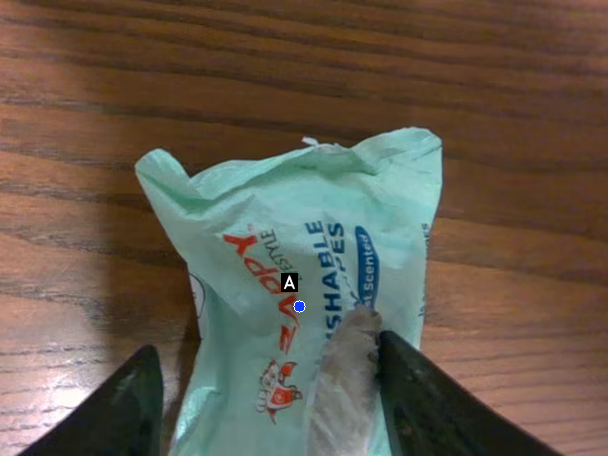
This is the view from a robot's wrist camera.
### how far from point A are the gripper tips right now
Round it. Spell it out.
Two centimetres.

